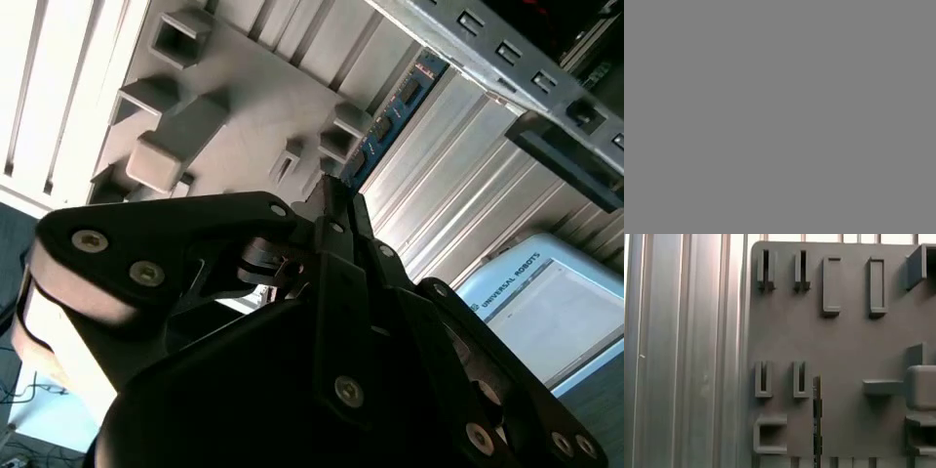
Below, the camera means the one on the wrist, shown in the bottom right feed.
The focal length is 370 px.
The spot at (915,353) appears at a camera distance of 344 mm.
A string stretched from the spot at (699,329) to the plate at (850,343) would measure 153 mm.
The spot at (699,329) is at a depth of 380 mm.
From where the picture was taken, the plate at (850,343) is about 371 mm away.
Relative to the camera, the spot at (889,378) sits at a depth of 367 mm.
